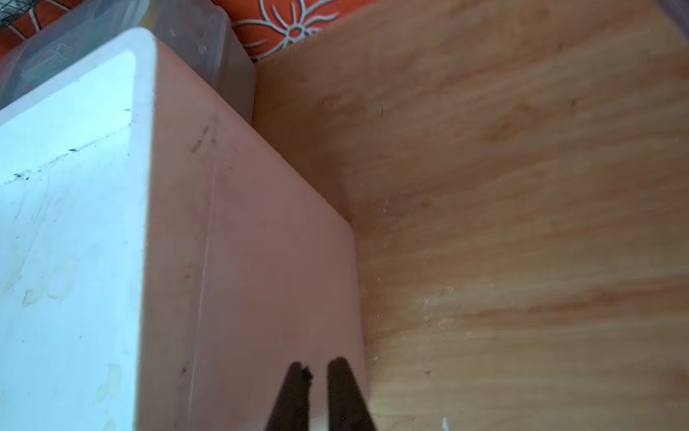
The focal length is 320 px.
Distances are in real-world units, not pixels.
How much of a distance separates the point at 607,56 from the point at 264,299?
15.83 inches

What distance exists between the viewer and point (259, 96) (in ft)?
1.740

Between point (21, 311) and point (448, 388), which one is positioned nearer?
point (21, 311)

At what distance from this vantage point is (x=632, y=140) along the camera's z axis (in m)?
0.312

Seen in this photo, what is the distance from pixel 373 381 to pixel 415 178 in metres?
0.202

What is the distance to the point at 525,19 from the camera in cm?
39.1

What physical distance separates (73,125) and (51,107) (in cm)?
1.5

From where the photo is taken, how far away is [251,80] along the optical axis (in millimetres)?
517

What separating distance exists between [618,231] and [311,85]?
1.310 feet

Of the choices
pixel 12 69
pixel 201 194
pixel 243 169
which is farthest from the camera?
pixel 12 69

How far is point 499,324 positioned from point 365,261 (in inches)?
5.34

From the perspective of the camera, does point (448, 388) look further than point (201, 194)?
Yes

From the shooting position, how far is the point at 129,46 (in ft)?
0.509

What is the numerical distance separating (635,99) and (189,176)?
0.397 meters

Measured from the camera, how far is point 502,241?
0.322 m

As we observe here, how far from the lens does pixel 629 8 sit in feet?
1.154

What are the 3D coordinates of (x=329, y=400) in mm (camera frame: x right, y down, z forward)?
(-4, 45, 87)

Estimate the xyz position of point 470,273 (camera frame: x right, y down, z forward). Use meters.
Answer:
(0.118, 0.051, 0.323)

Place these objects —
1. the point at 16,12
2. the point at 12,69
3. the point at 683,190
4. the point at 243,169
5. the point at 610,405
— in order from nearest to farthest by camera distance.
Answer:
the point at 243,169, the point at 610,405, the point at 683,190, the point at 16,12, the point at 12,69

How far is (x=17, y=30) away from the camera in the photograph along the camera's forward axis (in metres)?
0.478

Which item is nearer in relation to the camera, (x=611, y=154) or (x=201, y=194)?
(x=201, y=194)

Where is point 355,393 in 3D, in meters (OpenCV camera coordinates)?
(0.002, 0.040, 0.082)

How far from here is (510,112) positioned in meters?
0.361
